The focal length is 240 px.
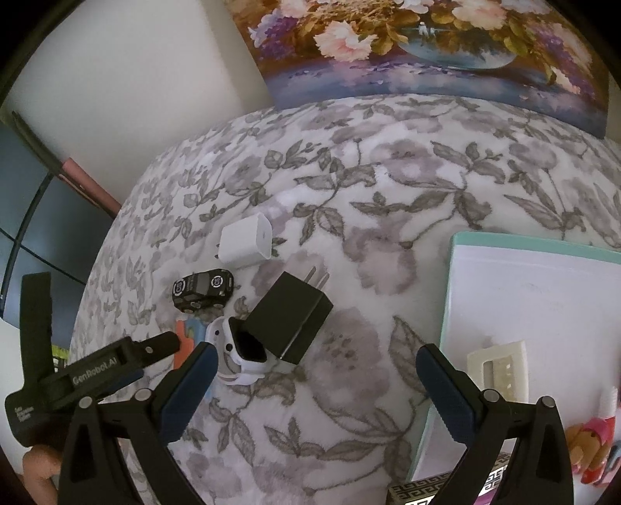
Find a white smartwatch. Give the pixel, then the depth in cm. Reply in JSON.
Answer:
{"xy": [240, 351], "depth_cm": 15.1}

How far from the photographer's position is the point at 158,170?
475 mm

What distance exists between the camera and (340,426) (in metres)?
0.134

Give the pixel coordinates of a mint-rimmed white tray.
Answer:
[535,295]

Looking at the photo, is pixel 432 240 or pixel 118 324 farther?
pixel 118 324

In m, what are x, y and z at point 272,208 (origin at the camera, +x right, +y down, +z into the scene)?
(-0.041, -0.064, 0.226)

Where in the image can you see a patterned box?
(417, 493)

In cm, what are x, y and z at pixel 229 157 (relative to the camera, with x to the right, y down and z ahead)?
(-13.5, -18.3, 33.1)

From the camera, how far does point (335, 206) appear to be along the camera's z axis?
20.5cm

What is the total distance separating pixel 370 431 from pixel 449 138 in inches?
10.79

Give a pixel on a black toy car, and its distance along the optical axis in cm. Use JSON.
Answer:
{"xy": [202, 289], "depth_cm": 19.9}

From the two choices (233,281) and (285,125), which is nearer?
(233,281)

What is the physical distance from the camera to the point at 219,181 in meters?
0.308

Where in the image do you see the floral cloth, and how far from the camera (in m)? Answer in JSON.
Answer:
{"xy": [368, 186], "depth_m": 0.202}

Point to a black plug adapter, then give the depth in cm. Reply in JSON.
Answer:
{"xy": [289, 328], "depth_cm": 14.6}

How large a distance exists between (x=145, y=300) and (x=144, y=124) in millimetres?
627

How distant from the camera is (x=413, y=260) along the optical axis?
161mm

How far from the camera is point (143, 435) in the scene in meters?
0.043

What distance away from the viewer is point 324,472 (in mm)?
121

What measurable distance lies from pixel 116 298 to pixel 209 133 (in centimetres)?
39.7

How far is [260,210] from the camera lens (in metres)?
0.230

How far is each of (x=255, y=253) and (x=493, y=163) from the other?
242 millimetres

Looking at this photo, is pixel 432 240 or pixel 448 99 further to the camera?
pixel 448 99
